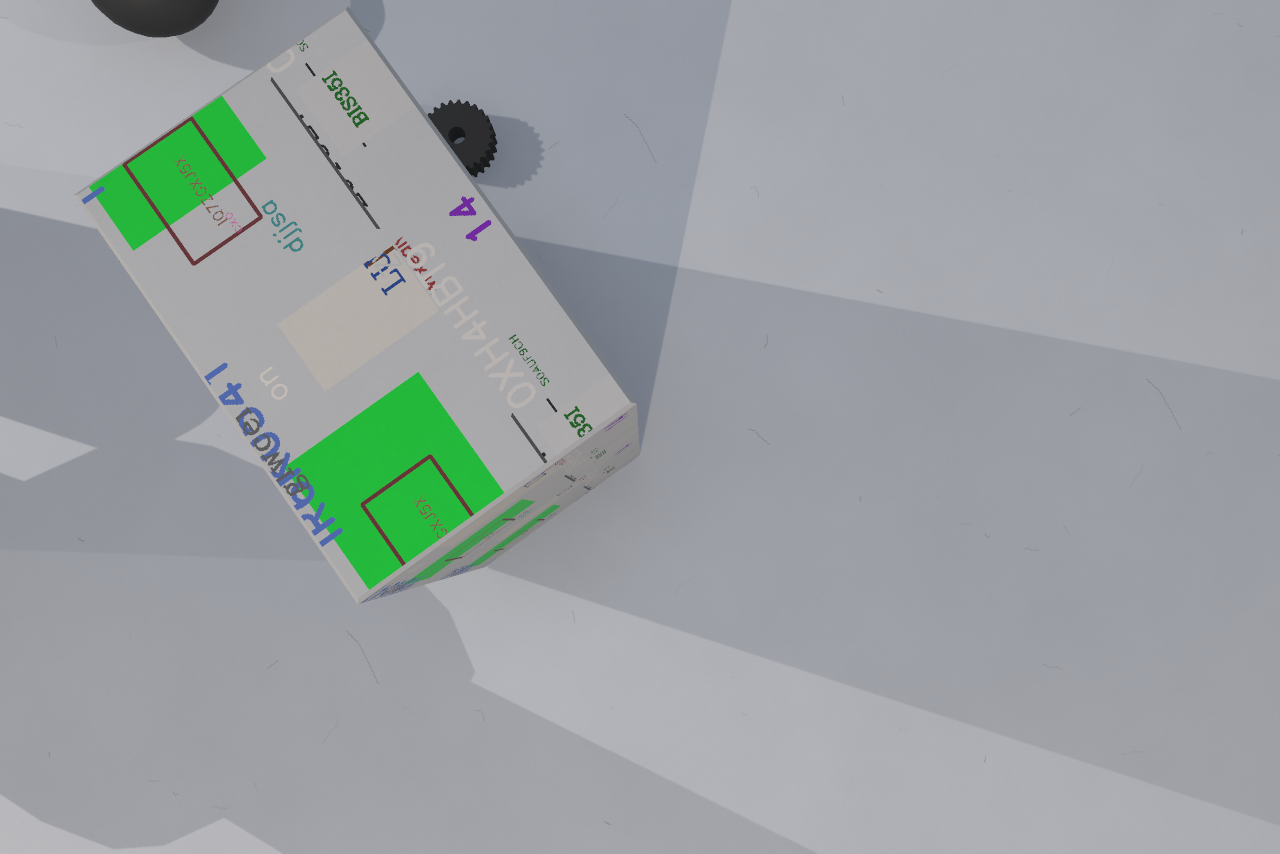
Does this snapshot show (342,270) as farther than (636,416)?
No

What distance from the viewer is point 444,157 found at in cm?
20.3

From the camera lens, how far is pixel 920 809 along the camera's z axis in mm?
348

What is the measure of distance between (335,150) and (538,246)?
0.162 meters

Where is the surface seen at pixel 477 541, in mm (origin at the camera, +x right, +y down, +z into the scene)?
(-36, 25, 245)

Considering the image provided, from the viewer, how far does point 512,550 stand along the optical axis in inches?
13.99

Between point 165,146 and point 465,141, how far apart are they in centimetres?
16.1

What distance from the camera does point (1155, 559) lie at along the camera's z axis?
35.4 cm

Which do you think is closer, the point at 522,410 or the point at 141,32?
the point at 522,410

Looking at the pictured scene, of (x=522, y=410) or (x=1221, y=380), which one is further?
(x=1221, y=380)

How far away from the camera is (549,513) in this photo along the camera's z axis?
1.060 feet

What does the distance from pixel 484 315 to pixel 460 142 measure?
0.604 feet

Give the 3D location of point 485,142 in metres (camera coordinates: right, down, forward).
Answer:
(-0.049, -0.091, 0.356)

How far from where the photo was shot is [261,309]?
201 mm

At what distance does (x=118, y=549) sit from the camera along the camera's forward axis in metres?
0.356

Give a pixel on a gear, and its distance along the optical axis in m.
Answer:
(469, 129), 0.356 m

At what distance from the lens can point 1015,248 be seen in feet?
1.191

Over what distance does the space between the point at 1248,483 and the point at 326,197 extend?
0.985ft
